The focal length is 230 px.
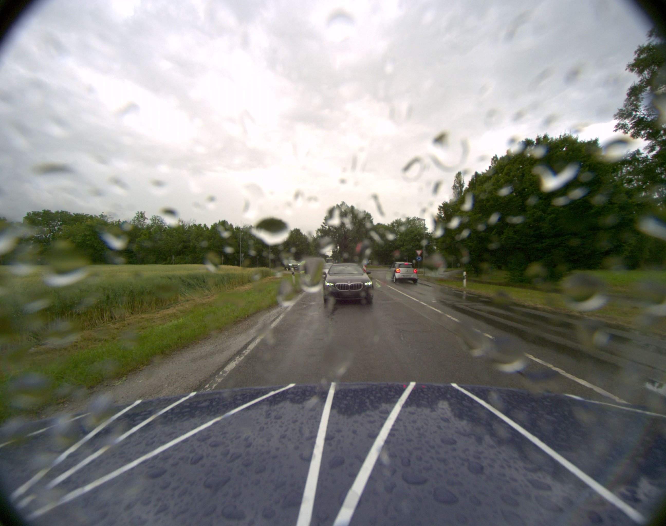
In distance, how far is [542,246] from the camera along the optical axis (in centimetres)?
1446

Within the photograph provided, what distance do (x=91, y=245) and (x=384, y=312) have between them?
78.5 m

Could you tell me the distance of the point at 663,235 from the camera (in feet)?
176

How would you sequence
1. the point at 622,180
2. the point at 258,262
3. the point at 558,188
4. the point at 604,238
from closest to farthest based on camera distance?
the point at 622,180 < the point at 604,238 < the point at 558,188 < the point at 258,262

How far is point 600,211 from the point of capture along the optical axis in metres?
13.1

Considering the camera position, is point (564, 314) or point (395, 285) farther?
point (395, 285)

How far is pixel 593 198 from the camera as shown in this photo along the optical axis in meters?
13.4

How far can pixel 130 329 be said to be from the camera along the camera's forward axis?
21.1 feet

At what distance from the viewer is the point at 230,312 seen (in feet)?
23.6

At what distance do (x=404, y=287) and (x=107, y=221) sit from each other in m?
77.5

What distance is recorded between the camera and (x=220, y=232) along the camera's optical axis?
57.0 m

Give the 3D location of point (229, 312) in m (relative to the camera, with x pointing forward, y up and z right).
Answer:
(7.26, -1.45, -3.26)

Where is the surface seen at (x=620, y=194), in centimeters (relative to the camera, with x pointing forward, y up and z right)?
(1297, 396, 1588)

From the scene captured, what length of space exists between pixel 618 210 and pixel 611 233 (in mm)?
1374

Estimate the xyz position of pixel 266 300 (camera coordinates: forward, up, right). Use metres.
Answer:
(9.38, -1.41, -2.71)

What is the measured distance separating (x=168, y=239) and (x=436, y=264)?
70.4 metres

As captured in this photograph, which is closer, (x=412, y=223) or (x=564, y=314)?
(x=564, y=314)

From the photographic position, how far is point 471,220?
17.6 metres

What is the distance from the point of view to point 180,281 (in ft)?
41.4

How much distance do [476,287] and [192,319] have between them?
590 inches

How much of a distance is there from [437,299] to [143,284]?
1201cm

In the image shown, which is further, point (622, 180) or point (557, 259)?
point (557, 259)

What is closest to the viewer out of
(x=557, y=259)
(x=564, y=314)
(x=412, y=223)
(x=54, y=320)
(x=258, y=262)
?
(x=54, y=320)
